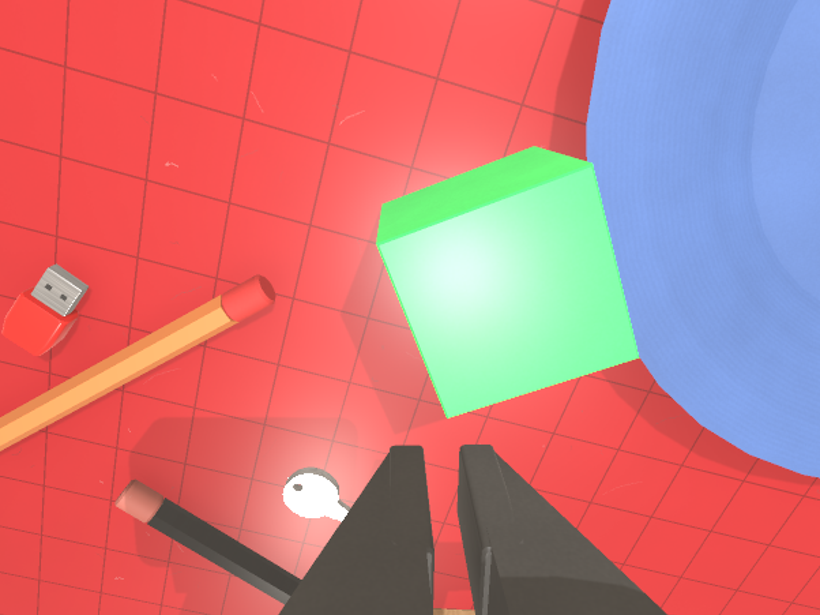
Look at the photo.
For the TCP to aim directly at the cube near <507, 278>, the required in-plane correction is 1.6 centimetres right and 3.6 centimetres up.
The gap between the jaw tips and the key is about 10.4 centimetres.
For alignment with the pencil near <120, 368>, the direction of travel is left.
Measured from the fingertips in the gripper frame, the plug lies 12.0 centimetres left, 1.3 centimetres up and 6.5 centimetres forward.
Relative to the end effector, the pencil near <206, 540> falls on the left.
